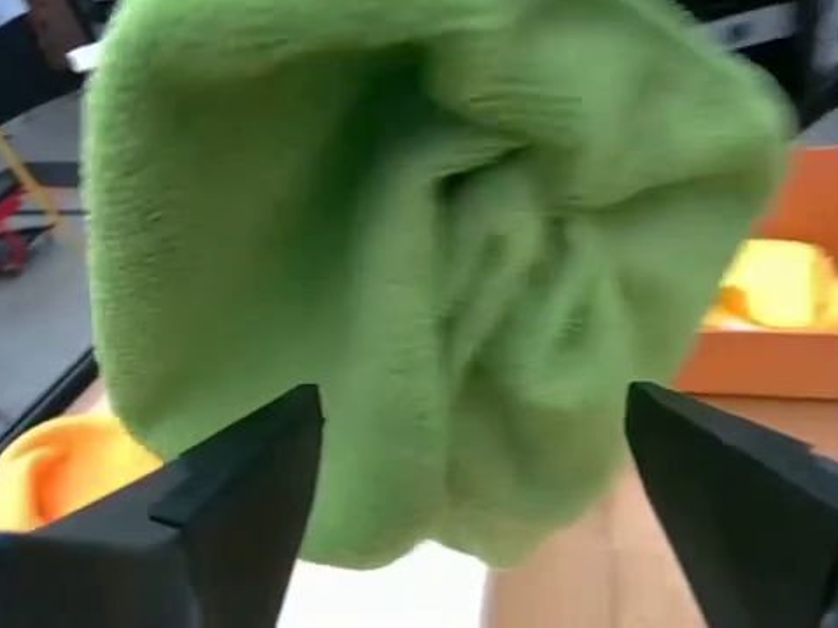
The answer for where the orange microfiber towel at 76,458 is vertically in the image relative to the green towel at 451,227 is down.
Taking the orange microfiber towel at 76,458 as reference, the yellow towel at 786,288 appears on the right side in the photo.
direction to move the orange microfiber towel at 76,458 to reach the green towel at 451,227, left or right: right
With the yellow towel at 786,288 as reference, camera depth of the green towel at 451,227: closer.
toward the green towel at 451,227, the camera-relative depth direction for the orange microfiber towel at 76,458: closer
